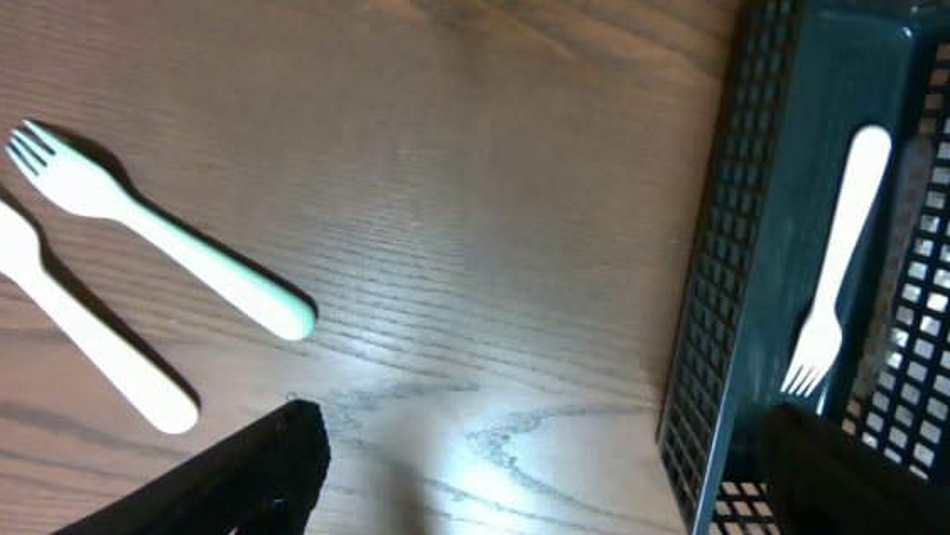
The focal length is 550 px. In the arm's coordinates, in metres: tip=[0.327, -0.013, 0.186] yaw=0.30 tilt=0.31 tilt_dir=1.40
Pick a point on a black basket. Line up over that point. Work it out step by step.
Black basket: at (905, 34)
Where the gripper would land: (479, 235)
Gap right in the image ≈ 0.228 m
Gap up in the image ≈ 0.106 m
Image right, in the arm's axes = (cos(yaw), sin(yaw)) = (cos(0.30), sin(0.30)) = (0.955, 0.296)
Image up, in the arm's axes = (-sin(yaw), cos(yaw)) = (-0.296, 0.955)
Move = gap right * image right + gap up * image up = 0.228 * (0.955, 0.296) + 0.106 * (-0.296, 0.955) = (0.186, 0.169) m
Goal = tip + move = (0.327, -0.013) + (0.186, 0.169) = (0.513, 0.156) m
Distance to move = sqrt(0.186^2 + 0.169^2) = 0.251 m
Lined up to begin with (within 0.02 m)? 0.251 >= 0.02, so no
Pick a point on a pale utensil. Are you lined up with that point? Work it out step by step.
Pale utensil: at (71, 179)
Where the gripper would land: (479, 235)
Gap right in the image ≈ -0.189 m
Gap up in the image ≈ 0.030 m
Image right, in the arm's axes = (cos(yaw), sin(yaw)) = (cos(0.30), sin(0.30)) = (0.955, 0.296)
Image up, in the arm's axes = (-sin(yaw), cos(yaw)) = (-0.296, 0.955)
Move = gap right * image right + gap up * image up = -0.189 * (0.955, 0.296) + 0.030 * (-0.296, 0.955) = (-0.189, -0.027) m
Goal = tip + move = (0.327, -0.013) + (-0.189, -0.027) = (0.138, -0.040) m
Distance to move = sqrt((-0.189)^2 + (-0.027)^2) = 0.191 m
Lined up (within 0.02 m)? 0.191 >= 0.02, so no
